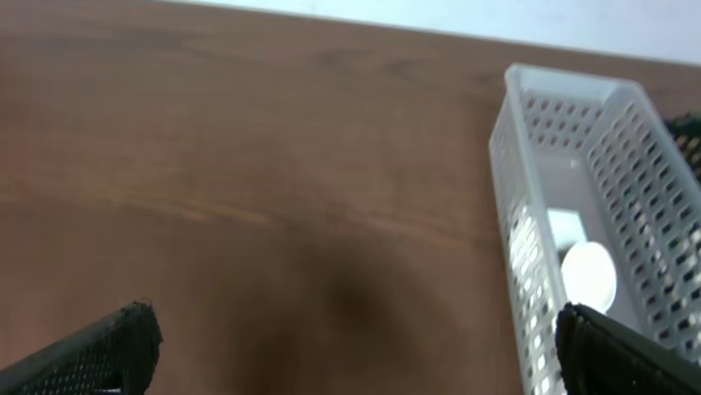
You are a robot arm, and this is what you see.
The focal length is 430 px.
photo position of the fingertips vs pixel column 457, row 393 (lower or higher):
Higher.
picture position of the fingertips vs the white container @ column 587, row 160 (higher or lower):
Lower.
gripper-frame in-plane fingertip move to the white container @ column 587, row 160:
Right 242mm and down 105mm.
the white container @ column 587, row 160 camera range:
436mm.
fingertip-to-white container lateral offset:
Right 242mm.
